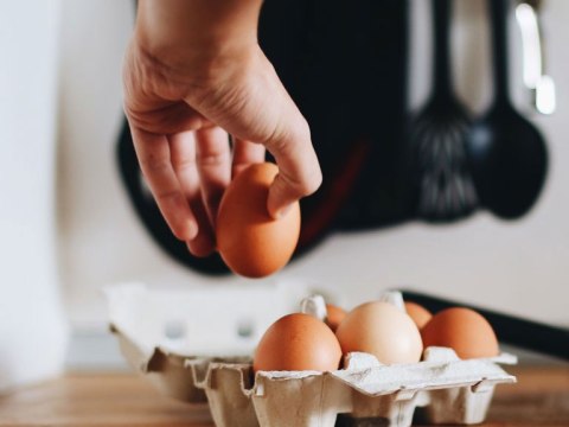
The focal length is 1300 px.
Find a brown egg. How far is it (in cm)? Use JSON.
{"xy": [255, 225], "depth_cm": 65.1}
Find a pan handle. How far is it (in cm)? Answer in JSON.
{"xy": [549, 342], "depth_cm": 77.9}
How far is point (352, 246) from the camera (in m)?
0.94
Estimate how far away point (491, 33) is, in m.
0.92
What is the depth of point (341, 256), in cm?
93.6
